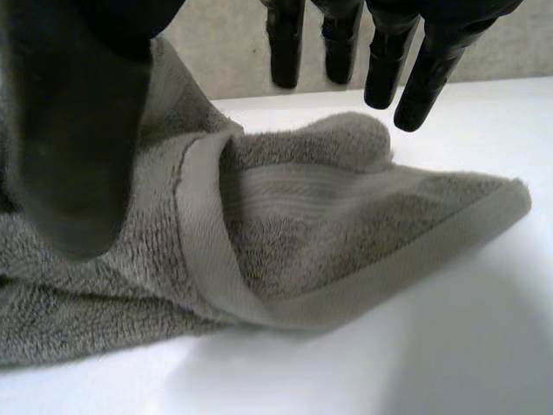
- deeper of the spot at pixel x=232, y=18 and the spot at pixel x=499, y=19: the spot at pixel x=232, y=18
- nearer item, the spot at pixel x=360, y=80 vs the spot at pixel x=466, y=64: the spot at pixel x=466, y=64
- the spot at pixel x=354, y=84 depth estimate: 68.1 centimeters
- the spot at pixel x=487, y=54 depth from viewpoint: 55.4 centimeters
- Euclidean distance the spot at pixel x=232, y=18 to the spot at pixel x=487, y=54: 50.5 centimeters
